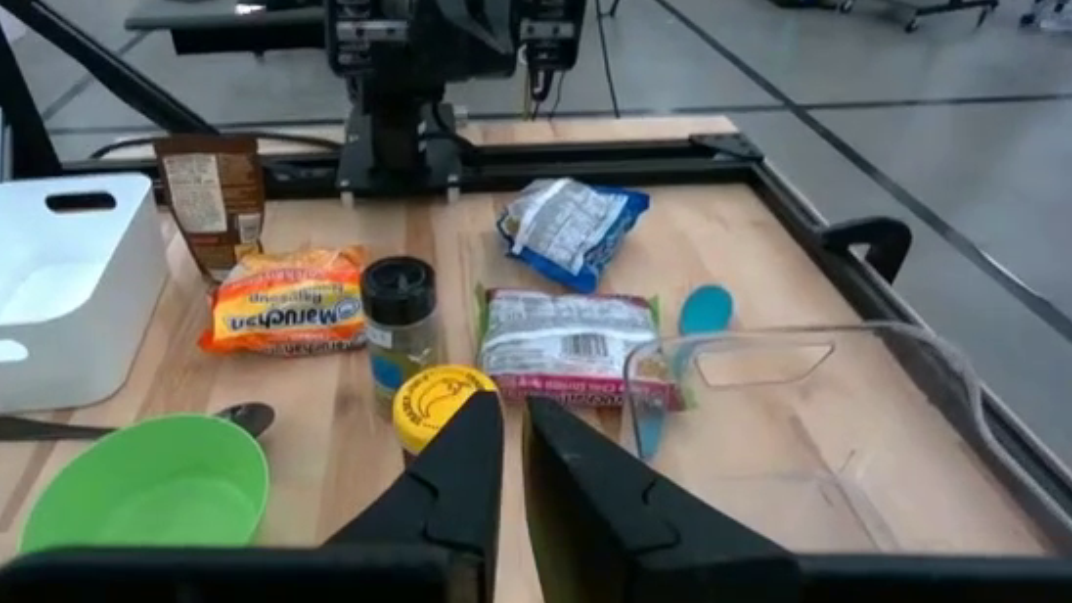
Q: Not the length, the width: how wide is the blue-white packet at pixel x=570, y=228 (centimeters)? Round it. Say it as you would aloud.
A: ten centimetres
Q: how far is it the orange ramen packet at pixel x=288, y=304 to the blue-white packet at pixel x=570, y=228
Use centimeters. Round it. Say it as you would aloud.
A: twenty-three centimetres
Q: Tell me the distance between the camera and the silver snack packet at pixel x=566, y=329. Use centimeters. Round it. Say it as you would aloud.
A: forty-three centimetres
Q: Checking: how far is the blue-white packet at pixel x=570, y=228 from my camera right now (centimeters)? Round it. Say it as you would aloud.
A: fifty-two centimetres
